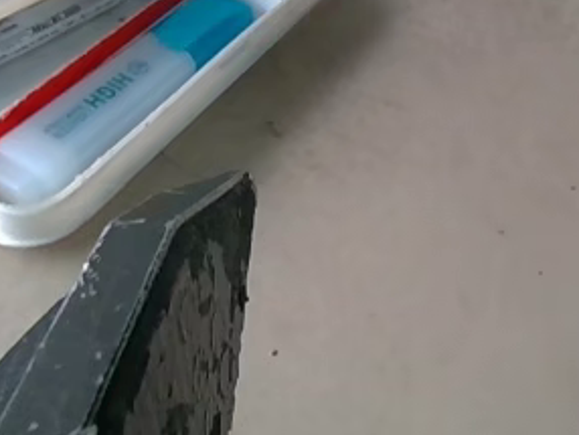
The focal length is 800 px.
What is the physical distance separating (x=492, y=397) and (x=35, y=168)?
0.144 meters

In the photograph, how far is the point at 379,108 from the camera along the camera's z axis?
0.949ft

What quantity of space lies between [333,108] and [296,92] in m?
0.015

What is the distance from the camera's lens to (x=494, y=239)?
256 mm

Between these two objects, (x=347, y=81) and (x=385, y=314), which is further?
(x=347, y=81)

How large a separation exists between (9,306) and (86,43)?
10.4cm

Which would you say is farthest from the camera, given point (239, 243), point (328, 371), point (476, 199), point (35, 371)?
point (476, 199)

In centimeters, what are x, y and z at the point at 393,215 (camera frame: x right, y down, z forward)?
(3.4, -0.1, 25.8)

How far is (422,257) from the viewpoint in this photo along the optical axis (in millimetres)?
249

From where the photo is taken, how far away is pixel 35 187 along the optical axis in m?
0.239

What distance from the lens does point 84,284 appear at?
0.074 metres

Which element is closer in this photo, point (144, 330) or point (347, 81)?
point (144, 330)

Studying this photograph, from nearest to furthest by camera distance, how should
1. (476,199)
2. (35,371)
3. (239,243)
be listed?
1. (35,371)
2. (239,243)
3. (476,199)

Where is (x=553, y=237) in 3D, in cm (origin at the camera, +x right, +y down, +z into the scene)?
(8.8, 0.7, 26.0)

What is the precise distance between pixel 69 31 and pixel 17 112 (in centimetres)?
4.9

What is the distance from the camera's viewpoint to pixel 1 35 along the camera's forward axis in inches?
10.65

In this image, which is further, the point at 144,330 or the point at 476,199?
the point at 476,199

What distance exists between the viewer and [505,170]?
27.7cm

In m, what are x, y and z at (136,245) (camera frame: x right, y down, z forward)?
(-0.014, 0.002, 0.078)

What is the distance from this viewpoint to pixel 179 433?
3.00 inches

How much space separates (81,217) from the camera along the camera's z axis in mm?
243

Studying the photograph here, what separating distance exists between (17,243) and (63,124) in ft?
0.130
